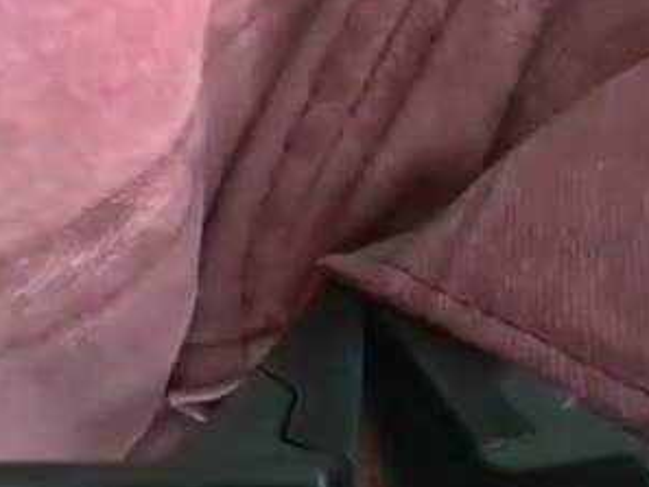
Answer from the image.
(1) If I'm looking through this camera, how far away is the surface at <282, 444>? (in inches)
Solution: The surface at <282, 444> sits about 2.4 inches away.
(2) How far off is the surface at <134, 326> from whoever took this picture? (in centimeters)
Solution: 11.3 centimeters or so.
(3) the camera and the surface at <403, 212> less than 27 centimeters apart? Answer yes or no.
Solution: Yes.
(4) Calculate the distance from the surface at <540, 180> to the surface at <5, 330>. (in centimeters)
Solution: Roughly 8.1 centimeters in a straight line.
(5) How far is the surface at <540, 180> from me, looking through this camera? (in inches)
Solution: The depth is 3.7 inches.
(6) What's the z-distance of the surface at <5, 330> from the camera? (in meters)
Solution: That's 0.108 meters.
